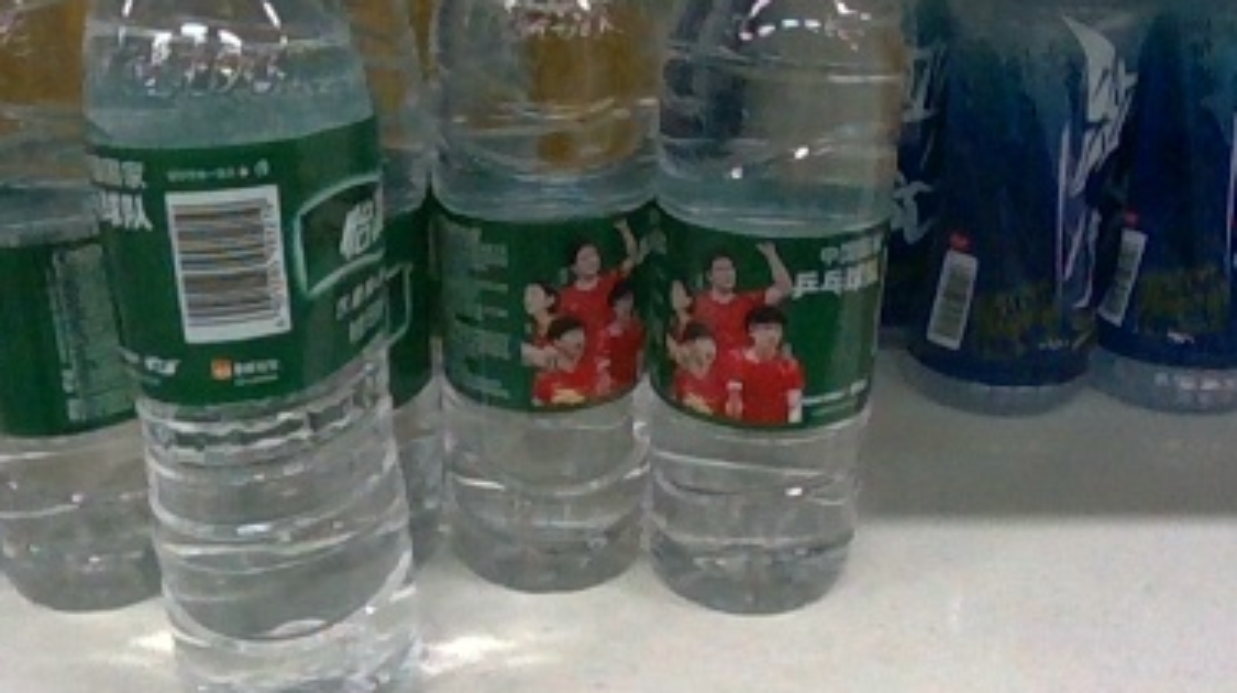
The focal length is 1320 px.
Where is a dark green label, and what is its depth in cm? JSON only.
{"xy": [242, 249], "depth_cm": 25.9}
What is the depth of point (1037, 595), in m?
0.391
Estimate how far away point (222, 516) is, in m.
0.290
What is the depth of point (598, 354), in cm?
35.7
